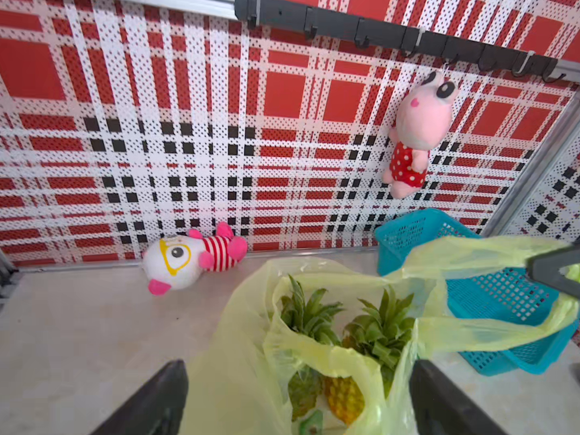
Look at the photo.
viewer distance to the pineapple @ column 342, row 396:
36.8 cm
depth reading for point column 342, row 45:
45.0 cm
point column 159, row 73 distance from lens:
41.9 cm
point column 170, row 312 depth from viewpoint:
50.5 cm
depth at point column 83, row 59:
38.8 cm
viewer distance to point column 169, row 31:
39.1 cm
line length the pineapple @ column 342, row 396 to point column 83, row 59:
56.9 cm
